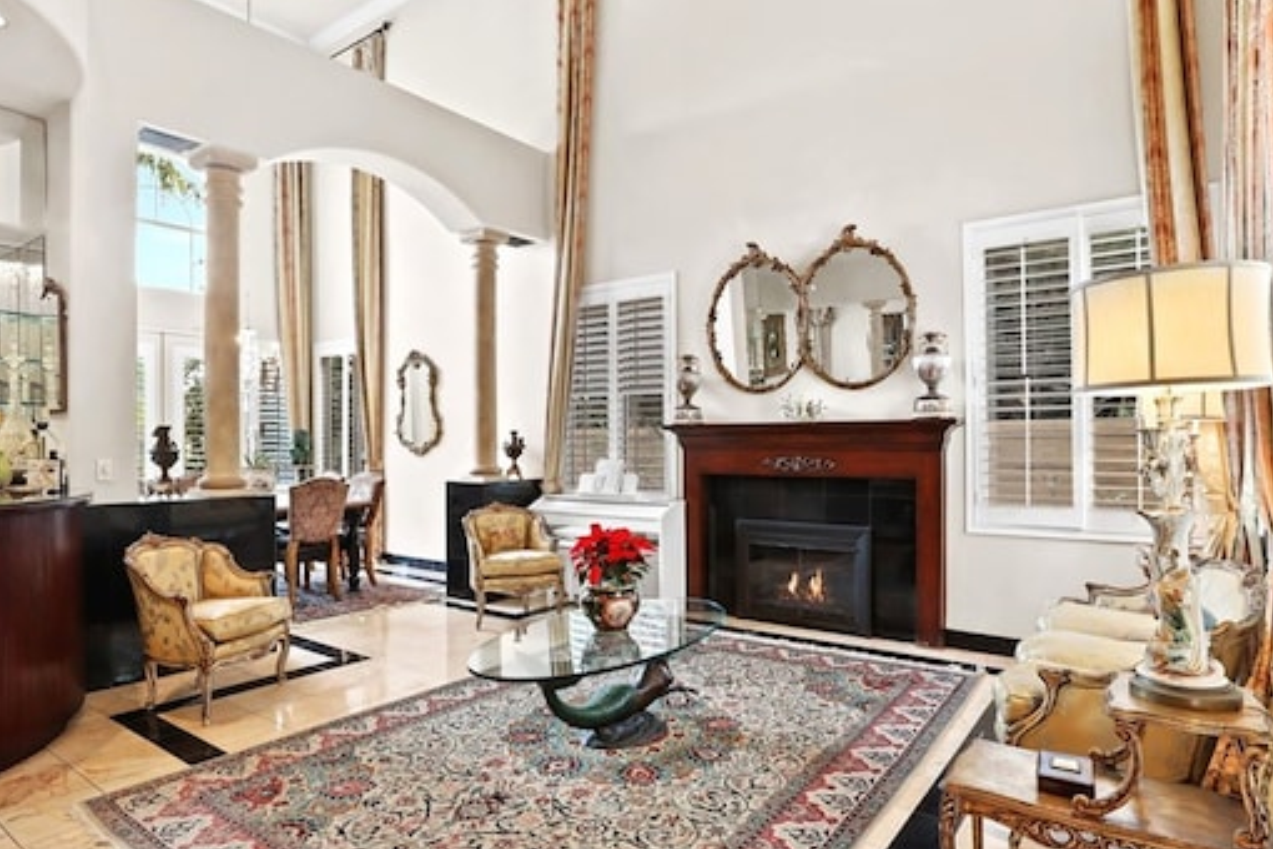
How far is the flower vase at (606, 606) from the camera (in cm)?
363.7
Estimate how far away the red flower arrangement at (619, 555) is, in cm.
362.5
